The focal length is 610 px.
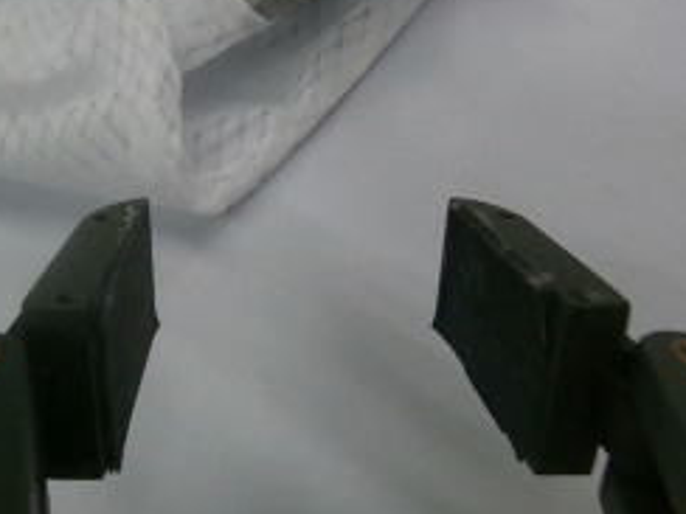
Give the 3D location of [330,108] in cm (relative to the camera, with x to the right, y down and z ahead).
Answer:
(-0.4, -4.3, 17.6)

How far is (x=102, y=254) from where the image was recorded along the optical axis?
0.078 meters

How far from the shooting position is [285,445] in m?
0.136

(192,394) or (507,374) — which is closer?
(507,374)

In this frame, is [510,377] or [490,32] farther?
[490,32]

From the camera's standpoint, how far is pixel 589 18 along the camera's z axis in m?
0.186

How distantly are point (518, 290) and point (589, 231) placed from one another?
8.2 cm

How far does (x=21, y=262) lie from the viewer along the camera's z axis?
0.162m

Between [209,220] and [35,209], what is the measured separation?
55 mm

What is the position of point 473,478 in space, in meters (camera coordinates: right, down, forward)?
(0.026, 0.045, 0.131)

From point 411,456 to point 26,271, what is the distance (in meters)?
0.112

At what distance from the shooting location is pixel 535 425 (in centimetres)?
7.9

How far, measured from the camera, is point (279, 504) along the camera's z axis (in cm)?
13.0

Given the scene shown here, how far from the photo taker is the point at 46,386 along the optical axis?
6.8cm

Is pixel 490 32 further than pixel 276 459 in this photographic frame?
Yes

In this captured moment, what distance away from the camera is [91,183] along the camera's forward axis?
149 millimetres
